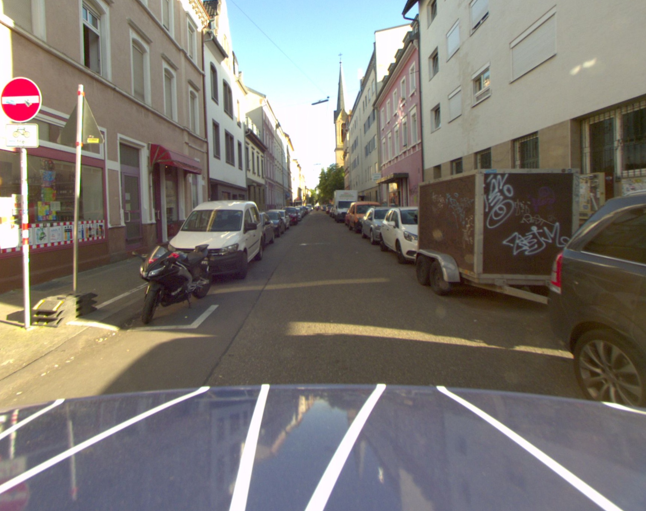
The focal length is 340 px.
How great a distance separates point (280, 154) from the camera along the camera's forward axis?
2193 inches

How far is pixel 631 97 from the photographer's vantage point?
7.39 metres

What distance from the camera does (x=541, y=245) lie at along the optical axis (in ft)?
17.5

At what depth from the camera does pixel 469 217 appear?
17.8 feet

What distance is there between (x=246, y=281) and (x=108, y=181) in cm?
490

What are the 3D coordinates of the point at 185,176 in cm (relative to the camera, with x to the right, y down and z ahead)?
(-611, -344, 1404)

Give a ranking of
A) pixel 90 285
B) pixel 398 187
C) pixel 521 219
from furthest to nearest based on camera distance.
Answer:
pixel 398 187 > pixel 90 285 > pixel 521 219

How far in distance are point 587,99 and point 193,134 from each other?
14342 millimetres

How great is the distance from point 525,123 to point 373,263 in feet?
19.8

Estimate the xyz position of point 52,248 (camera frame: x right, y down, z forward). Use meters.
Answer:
(-5.95, -0.10, 6.68)

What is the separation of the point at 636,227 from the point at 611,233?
131 mm

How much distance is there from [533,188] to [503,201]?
0.41 meters

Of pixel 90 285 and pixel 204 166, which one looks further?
pixel 204 166

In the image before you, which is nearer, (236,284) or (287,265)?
(236,284)

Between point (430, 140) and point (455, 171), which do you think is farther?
point (430, 140)

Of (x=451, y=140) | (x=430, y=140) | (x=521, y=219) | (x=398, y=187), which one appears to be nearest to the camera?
(x=521, y=219)

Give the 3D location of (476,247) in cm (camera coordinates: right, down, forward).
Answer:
(205, -13, 517)

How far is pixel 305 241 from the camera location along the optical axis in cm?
1778

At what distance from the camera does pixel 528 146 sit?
37.9 ft

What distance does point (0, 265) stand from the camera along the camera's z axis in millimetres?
5409

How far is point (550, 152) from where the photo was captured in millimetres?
9814

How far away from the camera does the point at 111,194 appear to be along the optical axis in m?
8.71

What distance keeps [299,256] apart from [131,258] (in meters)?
5.69
